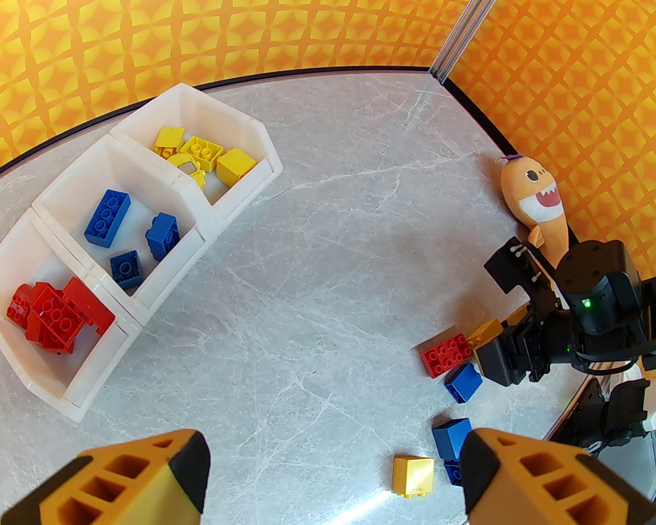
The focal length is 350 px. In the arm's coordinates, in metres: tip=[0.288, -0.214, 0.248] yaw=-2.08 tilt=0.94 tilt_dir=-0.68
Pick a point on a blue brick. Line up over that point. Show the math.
Blue brick: pixel (126, 265)
Going straight down, the gripper lands at: (252, 428)
Error right in the image ≈ -0.143 m
Error up in the image ≈ 0.147 m
Image right, in the arm's axes = (cos(yaw), sin(yaw)) = (cos(-2.08), sin(-2.08)) = (-0.487, -0.873)
Image up, in the arm's axes = (-sin(yaw), cos(yaw)) = (0.873, -0.487)
Move = error right · image right + error up · image up = -0.143 · (-0.487, -0.873) + 0.147 · (0.873, -0.487) = (0.198, 0.053) m
New position = tip + move = (0.288, -0.214) + (0.198, 0.053) = (0.486, -0.161) m
Distance to move = √(0.198² + 0.053²) = 0.205 m
Already lined up (within 0.02 m)? 0.205 ≥ 0.02, so no
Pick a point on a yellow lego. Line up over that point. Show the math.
Yellow lego: pixel (413, 471)
Going straight down, the gripper lands at: (252, 428)
Error right in the image ≈ 0.151 m
Error up in the image ≈ -0.050 m
Image right, in the arm's axes = (cos(yaw), sin(yaw)) = (cos(-2.08), sin(-2.08)) = (-0.487, -0.873)
Image up, in the arm's axes = (-sin(yaw), cos(yaw)) = (0.873, -0.487)
Move = error right · image right + error up · image up = 0.151 · (-0.487, -0.873) + (-0.050) · (0.873, -0.487) = (-0.117, -0.107) m
New position = tip + move = (0.288, -0.214) + (-0.117, -0.107) = (0.171, -0.321) m
Distance to move = √((-0.117)² + (-0.107)²) = 0.159 m
Already lined up (within 0.02 m)? 0.159 ≥ 0.02, so no
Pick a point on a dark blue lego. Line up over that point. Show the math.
Dark blue lego: pixel (105, 221)
Going straight down, the gripper lands at: (252, 428)
Error right in the image ≈ -0.185 m
Error up in the image ≈ 0.198 m
Image right, in the arm's axes = (cos(yaw), sin(yaw)) = (cos(-2.08), sin(-2.08)) = (-0.487, -0.873)
Image up, in the arm's axes = (-sin(yaw), cos(yaw)) = (0.873, -0.487)
Move = error right · image right + error up · image up = -0.185 · (-0.487, -0.873) + 0.198 · (0.873, -0.487) = (0.263, 0.065) m
New position = tip + move = (0.288, -0.214) + (0.263, 0.065) = (0.551, -0.149) m
Distance to move = √(0.263² + 0.065²) = 0.271 m
Already lined up (within 0.02 m)? 0.271 ≥ 0.02, so no
